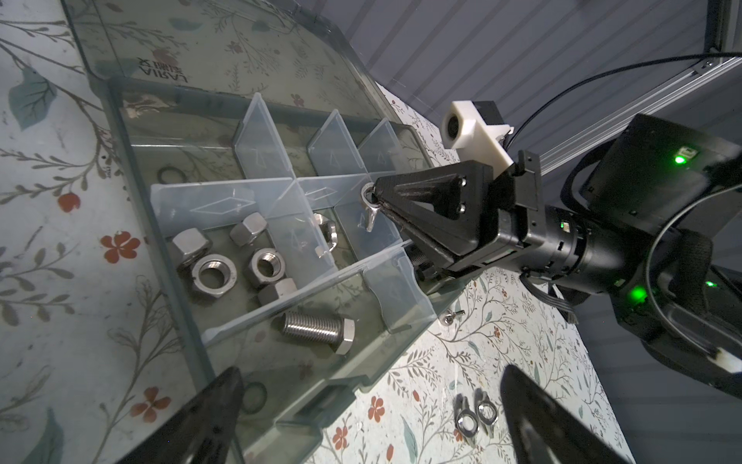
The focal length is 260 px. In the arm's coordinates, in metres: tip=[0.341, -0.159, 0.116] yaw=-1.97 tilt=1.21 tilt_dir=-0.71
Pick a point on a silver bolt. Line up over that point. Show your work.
Silver bolt: pixel (333, 331)
Going straight down, the gripper lands at: (268, 400)
Error right in the image ≈ 0.029 m
Error up in the image ≈ 0.038 m
Image right, in the arm's axes = (cos(yaw), sin(yaw)) = (cos(-1.97), sin(-1.97)) = (-0.389, -0.921)
Image up, in the arm's axes = (-sin(yaw), cos(yaw)) = (0.921, -0.389)
Move = error right × image right + error up × image up = 0.029 × (-0.389, -0.921) + 0.038 × (0.921, -0.389) = (0.024, -0.041) m
New position = tip + move = (0.341, -0.159) + (0.024, -0.041) = (0.365, -0.200) m
Length of the move = √(0.024² + (-0.041)²) = 0.048 m
Lined up before moving (within 0.02 m)? 0.048 ≥ 0.02, so no
